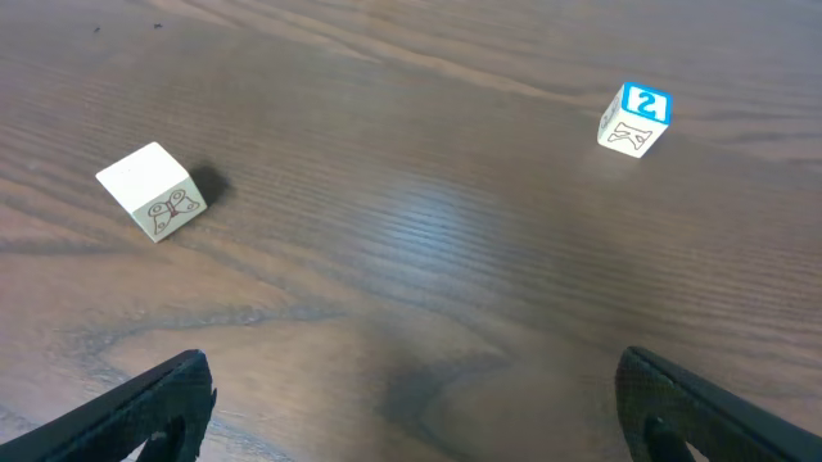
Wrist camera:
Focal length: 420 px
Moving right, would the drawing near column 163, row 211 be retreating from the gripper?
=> nope
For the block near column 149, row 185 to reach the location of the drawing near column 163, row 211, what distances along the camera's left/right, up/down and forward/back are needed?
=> 0.003 m to the right, 0.012 m down, 0.007 m forward
